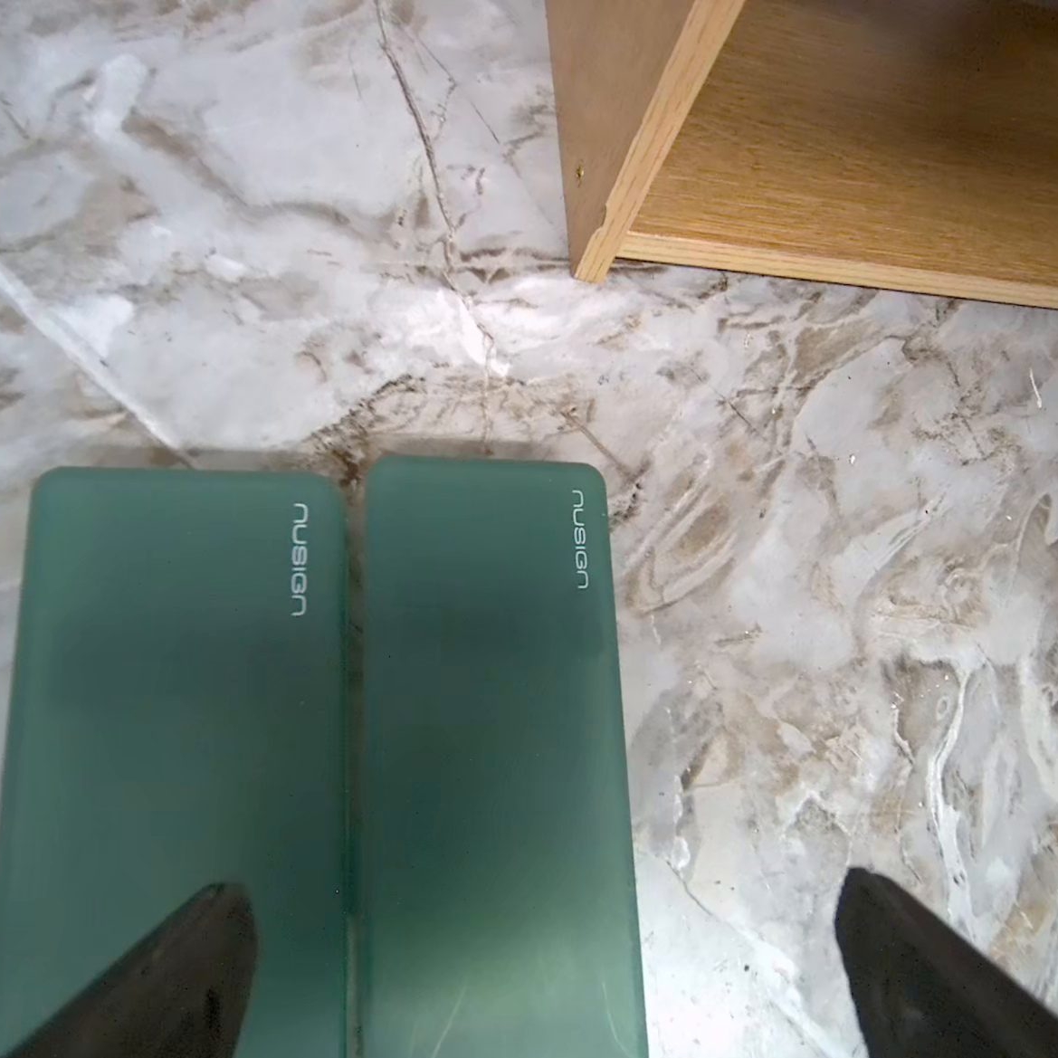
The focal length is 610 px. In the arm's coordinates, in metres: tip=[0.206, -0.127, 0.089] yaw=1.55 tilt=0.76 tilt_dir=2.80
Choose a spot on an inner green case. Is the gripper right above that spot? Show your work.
Inner green case: pixel (499, 933)
Going straight down, the gripper lands at: (481, 844)
Gap right in the picture ≈ 0.005 m
Gap up in the picture ≈ -0.019 m
Picture right, in the arm's axes = (cos(yaw), sin(yaw)) = (cos(1.55), sin(1.55)) = (0.021, 1.000)
Picture up, in the arm's axes = (-sin(yaw), cos(yaw)) = (-1.000, 0.021)
Move = gap right · picture right + gap up · picture up = 0.005 · (0.021, 1.000) + (-0.019) · (-1.000, 0.021) = (0.019, 0.005) m
Goal = tip + move = (0.206, -0.127) + (0.019, 0.005) = (0.225, -0.122) m
Length of the move = √(0.019² + 0.005²) = 0.01965 m
Lined up (within 0.02 m)? 0.01965 < 0.02, so yes
